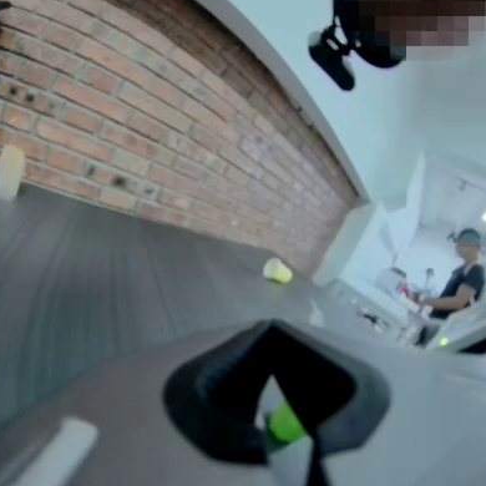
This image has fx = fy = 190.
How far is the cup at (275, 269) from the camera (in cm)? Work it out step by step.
Physical size: about 10.4 cm
Endpoints: (266, 262), (289, 282)
Size in the image = sqrt((289 - 266)^2 + (282 - 262)^2) = 30 px
Depth = focal length * physical size / size in the image = 190 * 10.4 / 30 = 65.9 cm
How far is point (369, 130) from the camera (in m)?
0.950
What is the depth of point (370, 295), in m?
1.249
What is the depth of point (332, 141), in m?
0.857
